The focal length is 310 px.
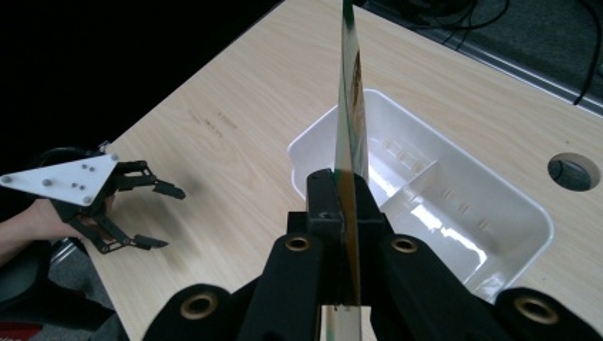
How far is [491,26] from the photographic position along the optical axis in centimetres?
128.6

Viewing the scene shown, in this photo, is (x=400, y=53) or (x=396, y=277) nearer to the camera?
(x=396, y=277)

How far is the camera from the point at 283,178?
1.419 feet

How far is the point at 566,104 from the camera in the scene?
387 millimetres

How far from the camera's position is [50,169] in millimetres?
298

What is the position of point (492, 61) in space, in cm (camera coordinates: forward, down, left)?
(121.5, -43.0, -75.9)

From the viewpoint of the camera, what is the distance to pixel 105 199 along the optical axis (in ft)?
1.205

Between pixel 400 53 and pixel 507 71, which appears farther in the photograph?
pixel 507 71

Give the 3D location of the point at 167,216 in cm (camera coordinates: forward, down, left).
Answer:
(45.0, 6.8, 19.5)

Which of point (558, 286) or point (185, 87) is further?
point (185, 87)

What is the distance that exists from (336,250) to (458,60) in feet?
1.550

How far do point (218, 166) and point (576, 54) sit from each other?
1395mm

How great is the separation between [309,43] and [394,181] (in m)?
0.294

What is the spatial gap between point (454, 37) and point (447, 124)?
112.0cm

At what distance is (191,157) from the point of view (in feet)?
1.597

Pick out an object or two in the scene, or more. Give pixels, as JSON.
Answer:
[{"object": "packet", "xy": [350, 128]}]

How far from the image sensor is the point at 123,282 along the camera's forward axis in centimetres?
42.1

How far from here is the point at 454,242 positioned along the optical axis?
13.63 inches
